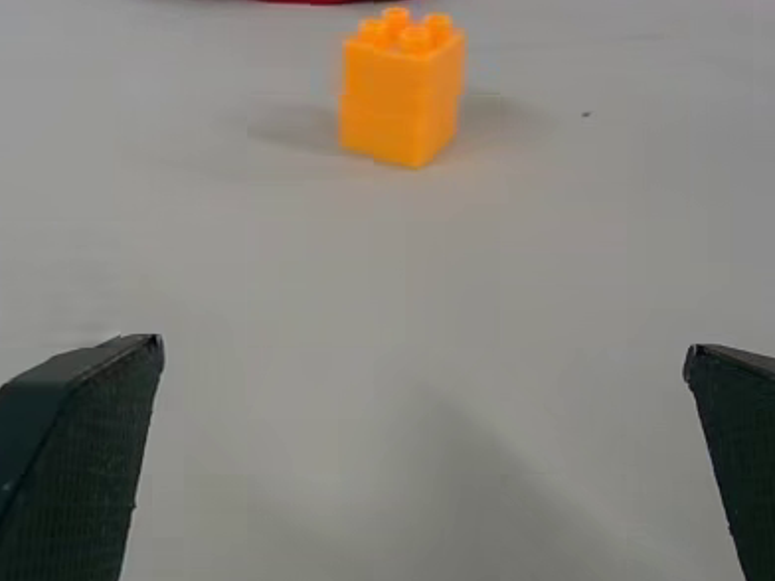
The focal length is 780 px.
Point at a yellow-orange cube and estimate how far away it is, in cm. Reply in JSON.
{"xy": [402, 64], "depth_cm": 24.3}
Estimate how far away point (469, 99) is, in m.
0.293
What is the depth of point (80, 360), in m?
0.084
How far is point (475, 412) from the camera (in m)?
0.158
